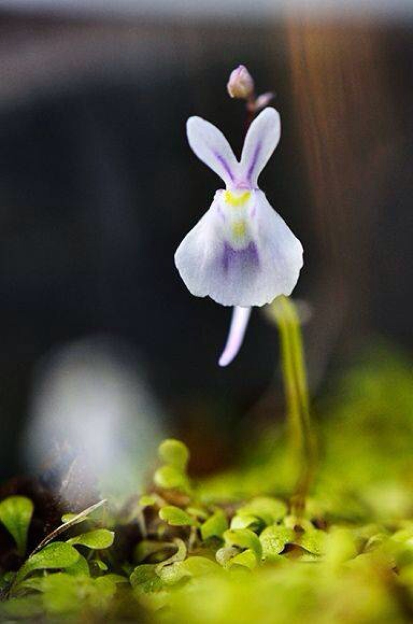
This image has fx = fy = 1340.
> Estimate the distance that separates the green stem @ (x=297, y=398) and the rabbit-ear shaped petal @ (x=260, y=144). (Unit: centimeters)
2 centimeters
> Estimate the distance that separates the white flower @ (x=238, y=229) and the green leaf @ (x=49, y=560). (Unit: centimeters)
2 centimeters
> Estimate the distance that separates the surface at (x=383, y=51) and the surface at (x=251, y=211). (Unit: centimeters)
6 centimeters
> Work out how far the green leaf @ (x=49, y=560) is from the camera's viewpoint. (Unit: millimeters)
68 millimeters
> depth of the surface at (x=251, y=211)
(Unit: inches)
3 inches
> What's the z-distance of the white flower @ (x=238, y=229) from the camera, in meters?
0.07 meters
